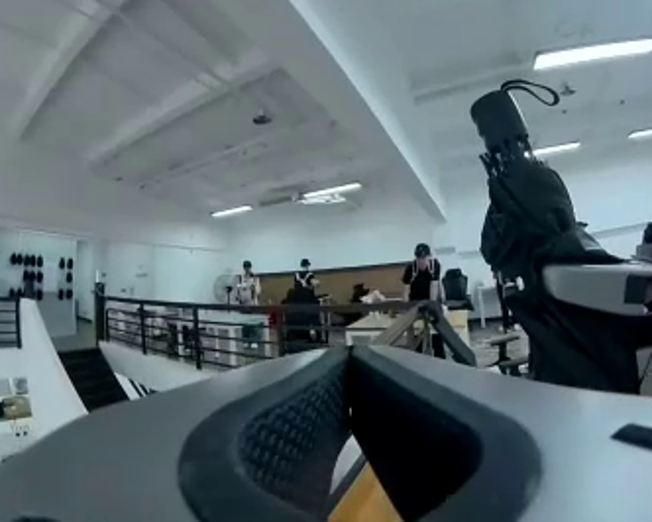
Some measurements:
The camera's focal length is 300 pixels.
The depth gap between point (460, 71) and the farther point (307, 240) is 4.01 m.
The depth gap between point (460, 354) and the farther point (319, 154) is 3.04 m.
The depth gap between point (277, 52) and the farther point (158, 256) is 5.72 m.
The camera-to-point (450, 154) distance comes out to 5.56 m.
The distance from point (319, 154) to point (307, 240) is 2.53 m.
